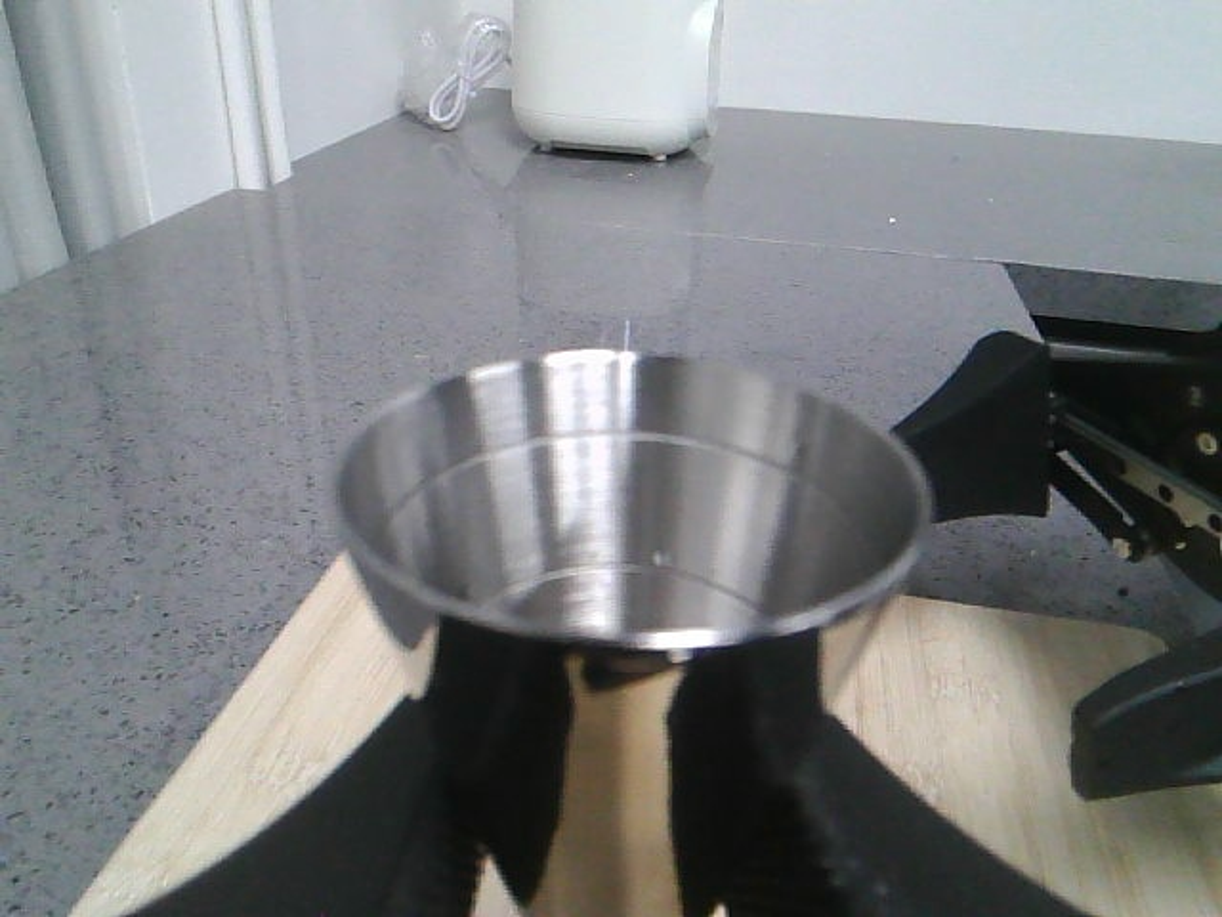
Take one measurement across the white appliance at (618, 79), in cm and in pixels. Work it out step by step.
Actual span ≈ 20.2 cm
Edge pixels: (514, 79), (716, 79)
Span in pixels = 716 - 514 = 202 px
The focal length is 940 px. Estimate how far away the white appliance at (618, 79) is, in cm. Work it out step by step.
Distance = focal length * actual span / span in pixels = 940 * 20.2 / 202 = 94.0 cm
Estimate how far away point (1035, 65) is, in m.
1.199
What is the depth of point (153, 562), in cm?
34.5
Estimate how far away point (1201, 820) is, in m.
0.248
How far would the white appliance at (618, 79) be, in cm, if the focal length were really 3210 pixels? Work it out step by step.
Distance = focal length * actual span / span in pixels = 3210 * 20.2 / 202 = 321.0 cm
